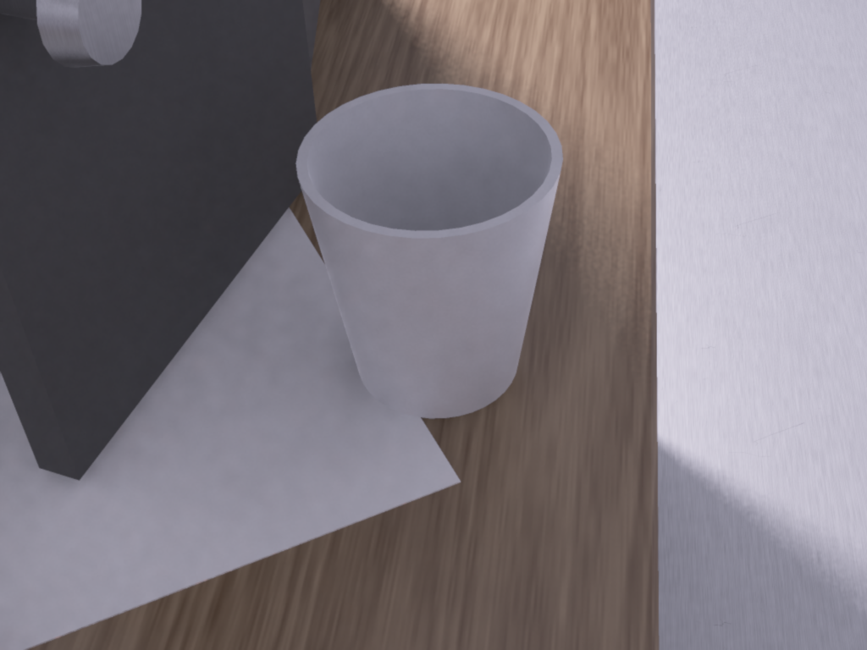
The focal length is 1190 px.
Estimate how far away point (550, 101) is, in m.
0.491
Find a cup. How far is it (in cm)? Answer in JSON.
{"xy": [433, 285], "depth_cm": 31.5}
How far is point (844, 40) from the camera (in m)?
1.846
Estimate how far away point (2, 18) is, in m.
0.270
